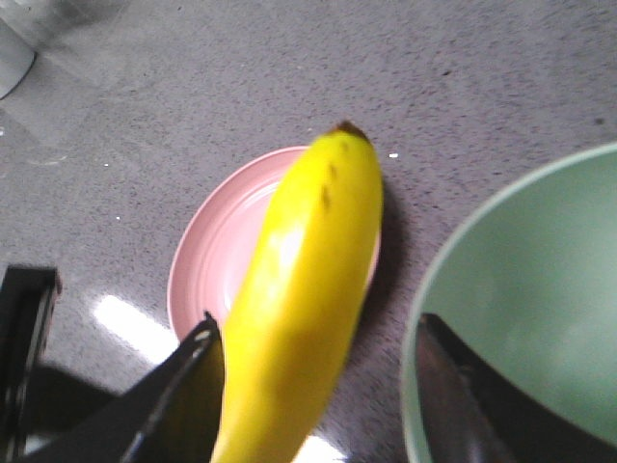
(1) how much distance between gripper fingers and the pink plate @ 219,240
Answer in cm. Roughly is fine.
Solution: about 33 centimetres
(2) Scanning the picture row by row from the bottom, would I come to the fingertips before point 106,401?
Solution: no
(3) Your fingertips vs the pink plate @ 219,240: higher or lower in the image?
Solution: lower
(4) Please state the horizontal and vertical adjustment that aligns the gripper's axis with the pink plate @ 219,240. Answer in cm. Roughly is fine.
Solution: left by 8 centimetres, down by 10 centimetres
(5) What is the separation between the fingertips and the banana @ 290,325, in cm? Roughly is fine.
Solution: about 3 centimetres
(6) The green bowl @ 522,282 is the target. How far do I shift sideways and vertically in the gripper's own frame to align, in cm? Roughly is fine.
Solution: right by 11 centimetres, down by 4 centimetres
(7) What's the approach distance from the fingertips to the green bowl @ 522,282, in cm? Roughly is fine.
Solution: about 11 centimetres
